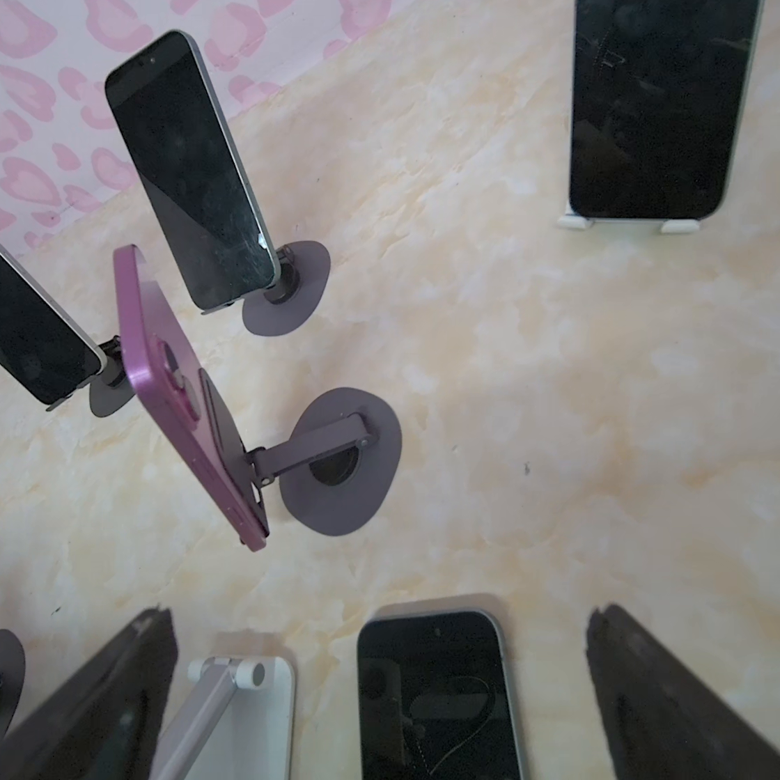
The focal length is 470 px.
1. If this photo were rotated 180 degrees, which would then sit nearer the bottom edge, the purple phone seen at (173,387) or the dark phone seen at (433,689)?
the purple phone
2. If the purple phone seen at (173,387) were slid straight up to the top edge of the photo, would it still be in the left half?
yes
3. From the viewpoint of someone facing the lens, which side is the purple phone seen at (173,387) on when compared to the dark phone seen at (433,689), right or left?
right
